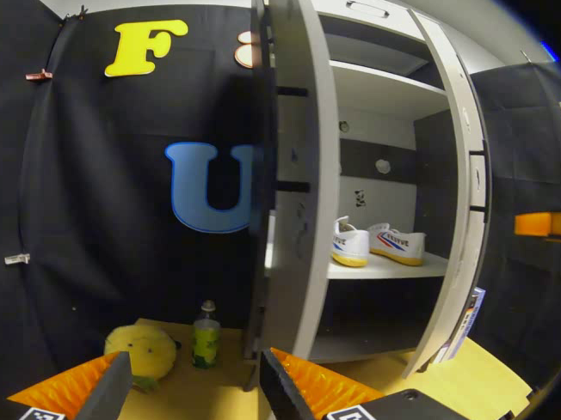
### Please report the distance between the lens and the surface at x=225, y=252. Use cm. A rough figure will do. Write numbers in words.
seventy-eight centimetres

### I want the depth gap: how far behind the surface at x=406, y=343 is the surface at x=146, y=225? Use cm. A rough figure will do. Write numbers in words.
twenty-three centimetres

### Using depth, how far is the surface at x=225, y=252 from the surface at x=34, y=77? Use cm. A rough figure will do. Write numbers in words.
ninety-two centimetres

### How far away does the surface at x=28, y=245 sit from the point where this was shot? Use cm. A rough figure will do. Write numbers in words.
fifty-nine centimetres

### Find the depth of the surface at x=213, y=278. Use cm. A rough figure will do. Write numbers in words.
seventy-nine centimetres

